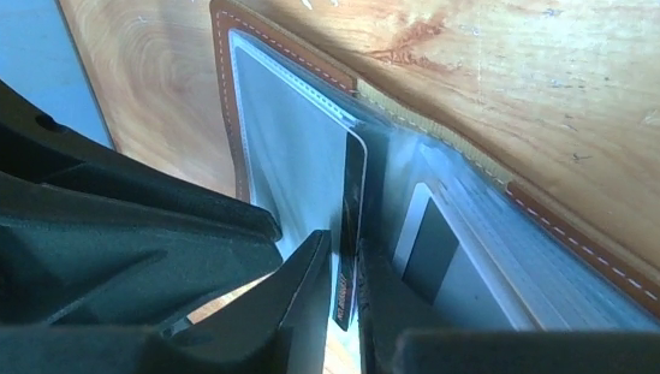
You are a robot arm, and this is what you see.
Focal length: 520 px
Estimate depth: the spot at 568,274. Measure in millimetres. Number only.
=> 97
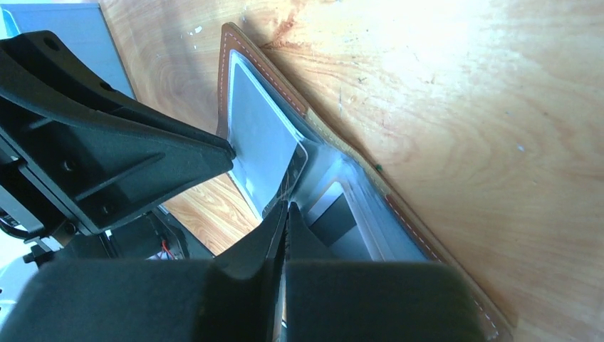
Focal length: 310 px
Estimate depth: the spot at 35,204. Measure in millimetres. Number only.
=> 152
